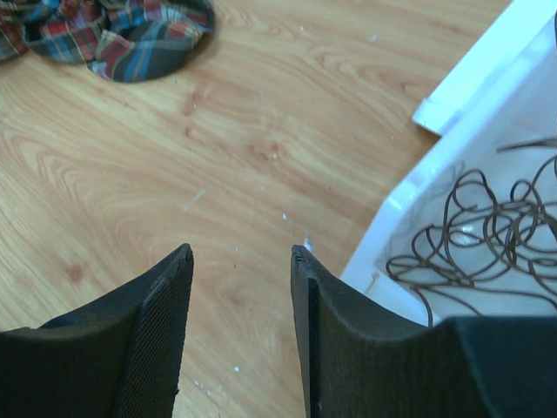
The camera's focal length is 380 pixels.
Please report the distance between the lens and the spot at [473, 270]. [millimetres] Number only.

216

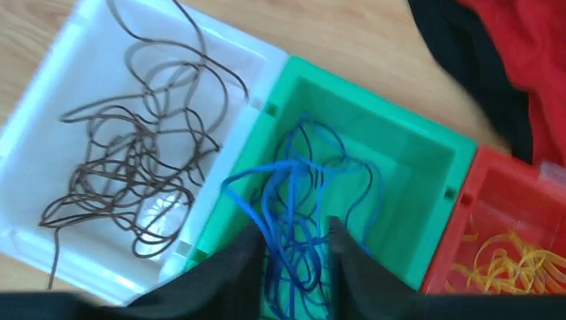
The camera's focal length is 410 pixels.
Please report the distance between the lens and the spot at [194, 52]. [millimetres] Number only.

251

